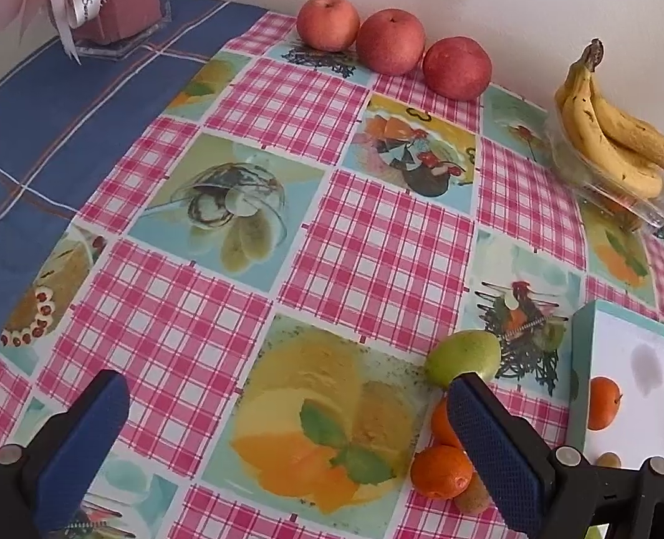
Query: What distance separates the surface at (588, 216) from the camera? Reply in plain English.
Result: The surface at (588, 216) sits about 336 millimeters away.
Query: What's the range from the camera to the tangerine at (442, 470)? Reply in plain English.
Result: It's about 183 millimeters away.
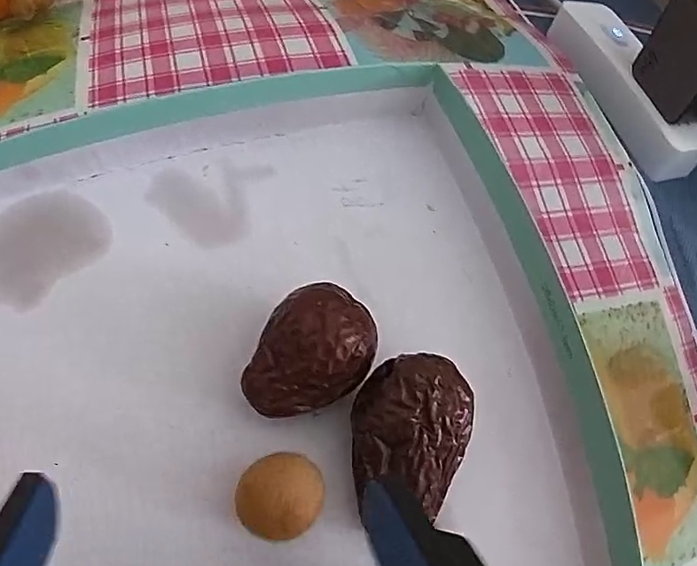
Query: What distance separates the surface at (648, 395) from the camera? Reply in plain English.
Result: The surface at (648, 395) sits about 206 millimeters away.
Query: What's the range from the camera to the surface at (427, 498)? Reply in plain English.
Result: It's about 148 millimeters away.
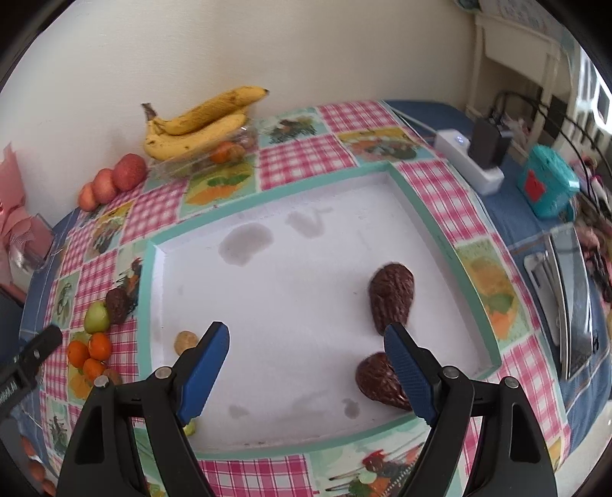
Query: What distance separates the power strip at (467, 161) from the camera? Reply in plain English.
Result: The power strip at (467, 161) sits about 236 millimeters away.
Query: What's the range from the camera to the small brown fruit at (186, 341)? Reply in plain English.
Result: It's about 174 millimeters away.
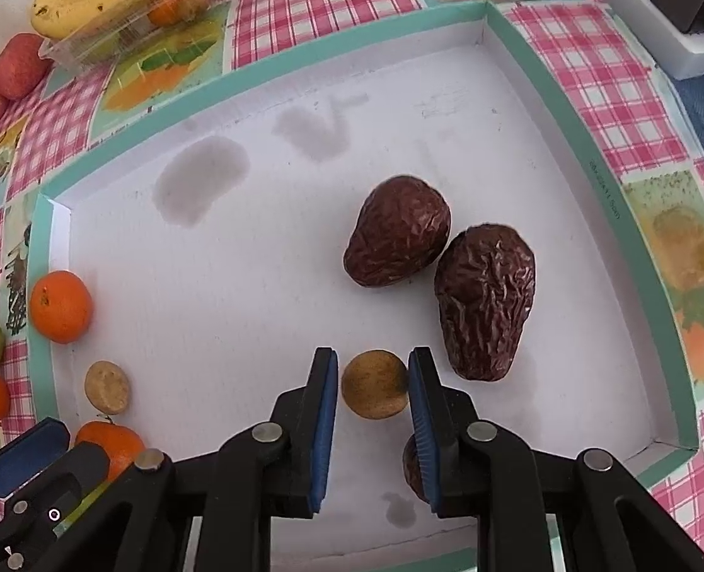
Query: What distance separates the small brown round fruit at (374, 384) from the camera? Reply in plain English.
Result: The small brown round fruit at (374, 384) sits about 122 millimeters away.
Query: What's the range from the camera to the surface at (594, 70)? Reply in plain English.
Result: It's about 161 millimeters away.
